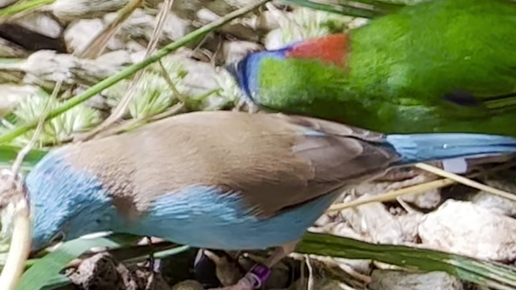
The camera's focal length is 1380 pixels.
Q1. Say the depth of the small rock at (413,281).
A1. I'd estimate 30.6 centimeters.

